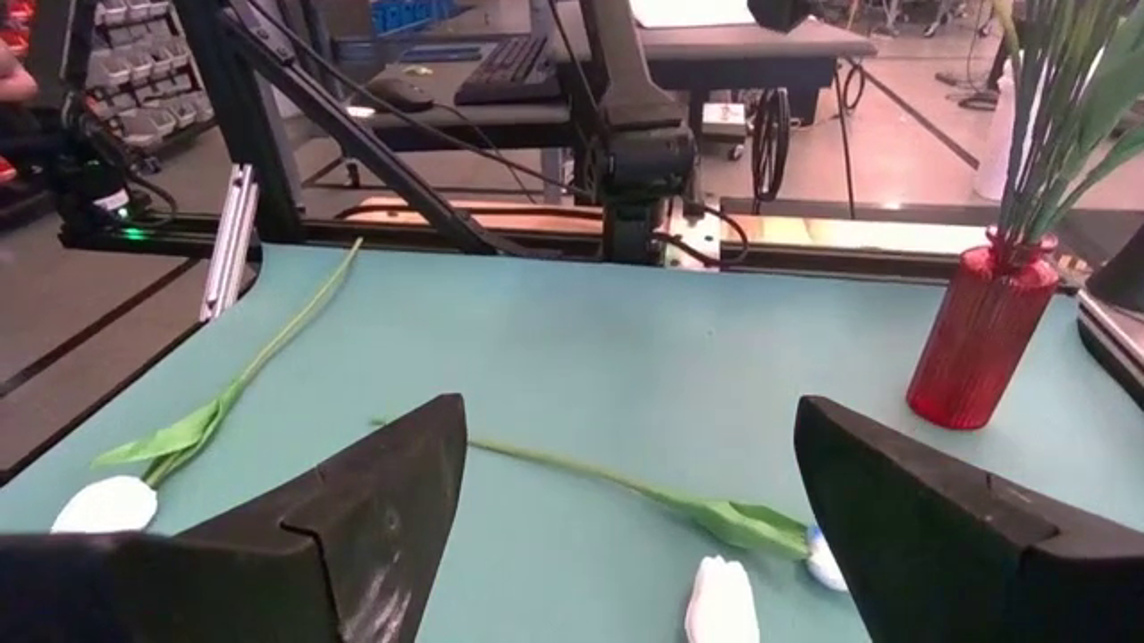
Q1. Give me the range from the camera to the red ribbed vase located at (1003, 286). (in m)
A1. 0.325 metres.

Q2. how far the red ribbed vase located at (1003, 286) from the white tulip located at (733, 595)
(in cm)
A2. 23.2 centimetres.

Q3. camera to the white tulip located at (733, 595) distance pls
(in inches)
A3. 10.4 inches.

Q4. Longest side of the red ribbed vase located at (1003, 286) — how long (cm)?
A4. 12.6 centimetres.

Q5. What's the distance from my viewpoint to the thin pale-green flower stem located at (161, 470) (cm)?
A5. 36.2 centimetres.

